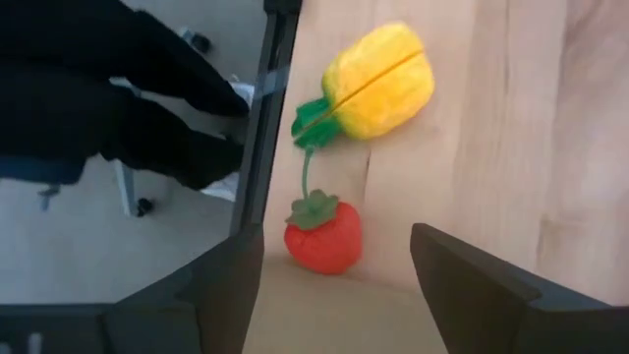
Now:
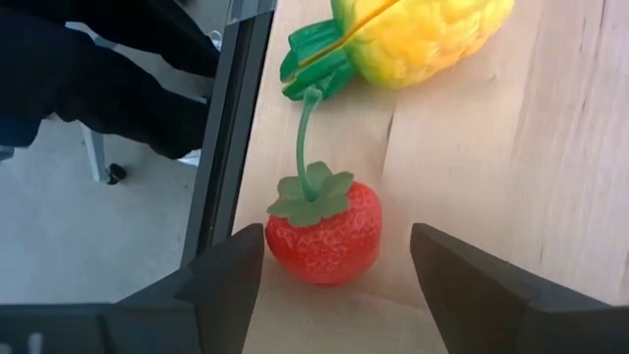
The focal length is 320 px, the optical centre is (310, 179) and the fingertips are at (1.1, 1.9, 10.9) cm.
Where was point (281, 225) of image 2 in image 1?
[294, 230]
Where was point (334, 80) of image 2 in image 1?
[326, 136]
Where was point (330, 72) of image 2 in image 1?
[323, 131]
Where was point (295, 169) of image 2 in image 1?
[302, 194]
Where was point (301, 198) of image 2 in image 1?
[306, 212]
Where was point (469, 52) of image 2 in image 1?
[410, 117]
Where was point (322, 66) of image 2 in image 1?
[318, 128]
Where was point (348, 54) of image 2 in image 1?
[334, 120]
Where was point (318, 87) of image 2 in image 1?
[316, 140]
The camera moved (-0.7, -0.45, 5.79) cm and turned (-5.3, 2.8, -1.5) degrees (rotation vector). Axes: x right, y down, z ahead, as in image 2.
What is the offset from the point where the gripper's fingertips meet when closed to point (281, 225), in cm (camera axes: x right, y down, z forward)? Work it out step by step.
In image 1: (294, 230)
Lens distortion: small
Without the rotation = (294, 230) rotated by (5.3, -2.8, 1.5) degrees = (278, 199)
Shift in y = 199 - 225 = -26 px
Pixels from centre = 199 - 179 = 20 px
Depth = (focal length * move down - pixels from centre * move ahead) / shift = (320 * (-0.45) - 20 * 5.79) / (-26) = (-144 - 115.8) / (-26) = -259.8 / (-26) = 10.0 cm
Right of the camera = (x - centre x) * depth / focal length = (281 - 310) * 10.0 / 320 = -0.9 cm
Down from the camera = (y - centre y) * depth / focal length = (225 - 179) * 10.0 / 320 = 1.4 cm
From the fingertips = (right, down, depth) - fingertips = (-0.9, 1.4, 10.0) - (1.1, 1.9, 10.9) = (-2.0, -0.5, -0.9) cm
Would closing now pinch that exact spot? yes
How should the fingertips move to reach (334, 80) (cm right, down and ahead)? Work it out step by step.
In image 1: (326, 136)
Lens distortion: small
Without the rotation = (326, 136) rotated by (5.3, -2.8, 1.5) degrees = (312, 106)
Shift in y = 106 - 80 = 26 px
Pixels from centre = 106 - 179 = -73 px
Depth = (focal length * move down - pixels from centre * move ahead) / shift = (320 * (-0.45) - (-73) * 5.79) / 26 = (-144 - (-422.67)) / 26 = 278.67 / 26 = 10.7 cm
Right of the camera = (x - centre x) * depth / focal length = (334 - 310) * 10.7 / 320 = 0.8 cm
Down from the camera = (y - centre y) * depth / focal length = (80 - 179) * 10.7 / 320 = -3.3 cm
From the fingertips = (right, down, depth) - fingertips = (0.8, -3.3, 10.7) - (1.1, 1.9, 10.9) = (-0.3, -5.2, -0.2) cm
Would closing now pinch that exact spot? no
